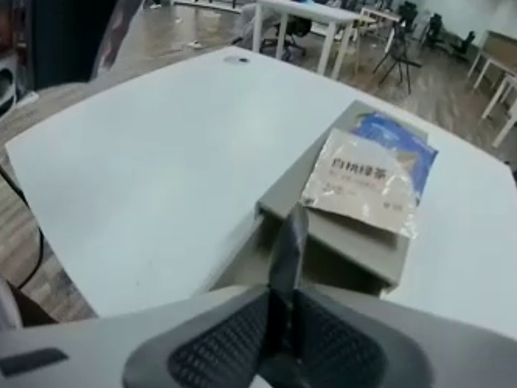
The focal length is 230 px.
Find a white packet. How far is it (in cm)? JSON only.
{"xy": [357, 179], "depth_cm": 18.2}
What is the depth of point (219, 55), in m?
0.551
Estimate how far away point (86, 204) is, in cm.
20.9
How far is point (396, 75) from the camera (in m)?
3.122
